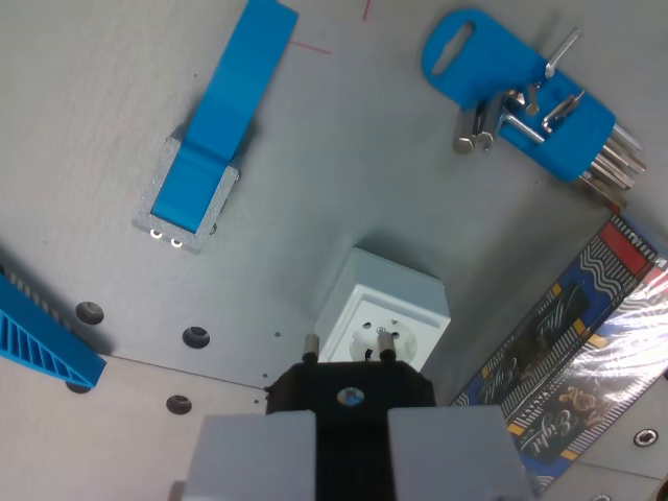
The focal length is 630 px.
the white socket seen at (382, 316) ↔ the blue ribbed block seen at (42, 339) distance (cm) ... 20.8
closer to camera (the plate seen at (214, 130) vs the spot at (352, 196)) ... plate seen at (214, 130)
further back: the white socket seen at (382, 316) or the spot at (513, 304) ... spot at (513, 304)
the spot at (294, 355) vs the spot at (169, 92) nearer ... spot at (169, 92)
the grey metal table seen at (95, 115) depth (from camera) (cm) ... 35.2
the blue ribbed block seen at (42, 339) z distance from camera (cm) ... 38.7
